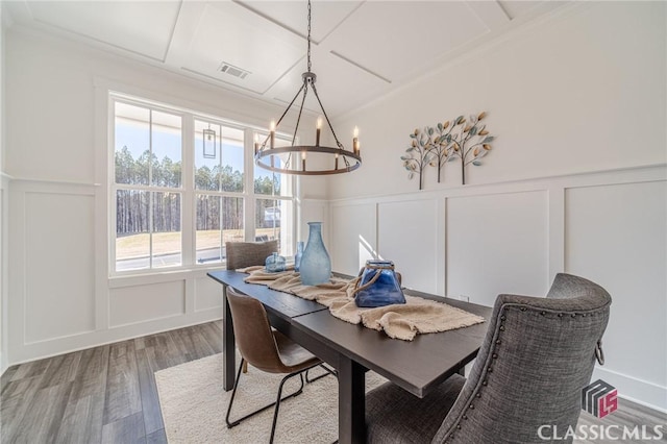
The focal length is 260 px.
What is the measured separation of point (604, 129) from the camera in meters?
1.83

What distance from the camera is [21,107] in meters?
2.21

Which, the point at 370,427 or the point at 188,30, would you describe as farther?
the point at 188,30

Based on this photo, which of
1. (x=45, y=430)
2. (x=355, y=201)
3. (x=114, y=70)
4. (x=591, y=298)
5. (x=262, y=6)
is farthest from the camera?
(x=355, y=201)

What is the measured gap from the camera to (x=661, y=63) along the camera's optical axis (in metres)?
1.63

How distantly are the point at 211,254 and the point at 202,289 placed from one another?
415mm

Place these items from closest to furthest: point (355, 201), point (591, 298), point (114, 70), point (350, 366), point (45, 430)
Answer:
point (591, 298) < point (350, 366) < point (45, 430) < point (114, 70) < point (355, 201)

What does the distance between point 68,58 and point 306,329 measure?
3308 mm

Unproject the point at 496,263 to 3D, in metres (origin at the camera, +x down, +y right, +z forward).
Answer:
(0.37, 1.46, 2.34)

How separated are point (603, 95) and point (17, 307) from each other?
480 cm

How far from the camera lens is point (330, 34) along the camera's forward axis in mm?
2260

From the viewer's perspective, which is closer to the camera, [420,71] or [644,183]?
[644,183]

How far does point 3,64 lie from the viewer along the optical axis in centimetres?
213

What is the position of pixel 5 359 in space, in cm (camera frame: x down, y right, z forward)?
(109, -260, 206)

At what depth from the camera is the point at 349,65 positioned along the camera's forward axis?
8.86ft

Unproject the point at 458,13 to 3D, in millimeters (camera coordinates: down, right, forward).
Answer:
(-1619, 965, 2020)

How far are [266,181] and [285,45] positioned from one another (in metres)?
1.76

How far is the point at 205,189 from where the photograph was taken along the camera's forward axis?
126 inches

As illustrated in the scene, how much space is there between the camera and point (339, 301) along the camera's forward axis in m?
1.32

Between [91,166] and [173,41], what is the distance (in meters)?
1.41

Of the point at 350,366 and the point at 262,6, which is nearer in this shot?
the point at 350,366

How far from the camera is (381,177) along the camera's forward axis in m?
3.39

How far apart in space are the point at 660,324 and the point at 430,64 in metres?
2.70
